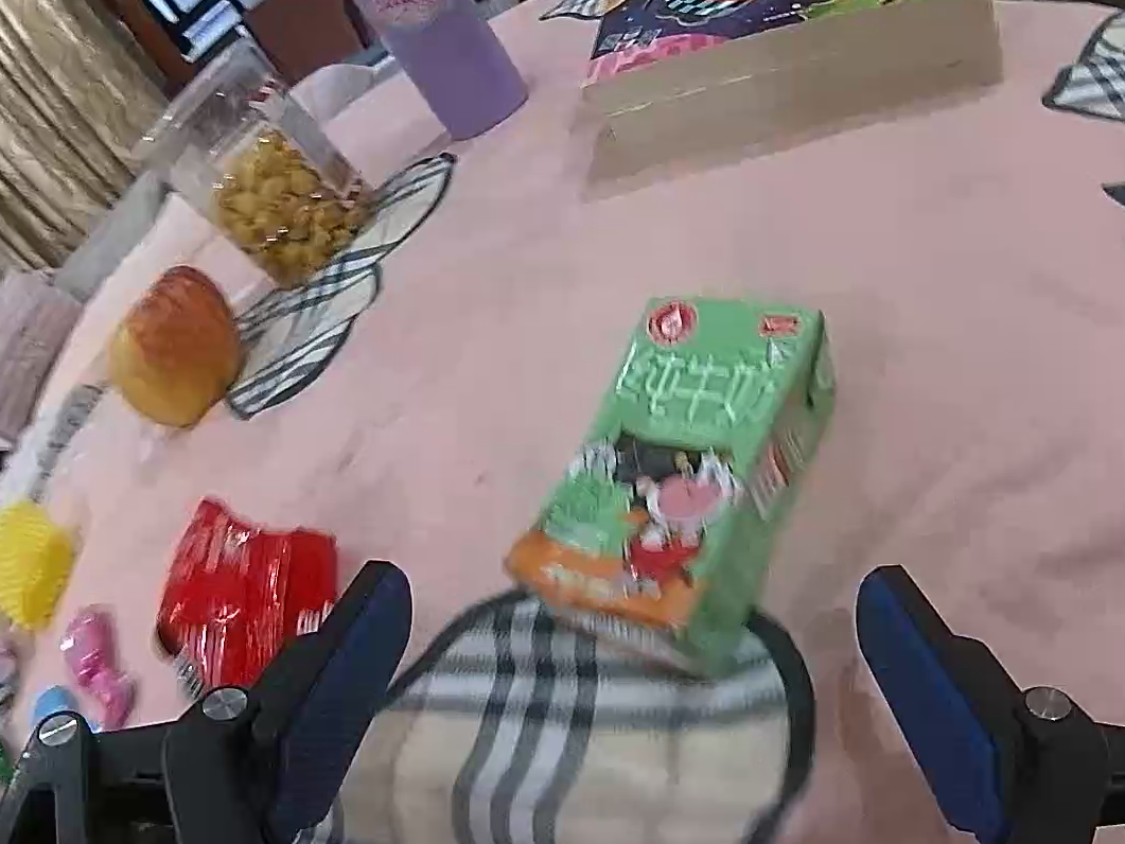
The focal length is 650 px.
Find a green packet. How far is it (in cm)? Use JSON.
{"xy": [646, 547], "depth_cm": 12.8}
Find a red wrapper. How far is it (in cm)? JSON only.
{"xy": [245, 591], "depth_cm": 16.5}
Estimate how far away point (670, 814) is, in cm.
11.7
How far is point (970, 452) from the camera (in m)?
0.139
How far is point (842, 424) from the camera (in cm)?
15.9
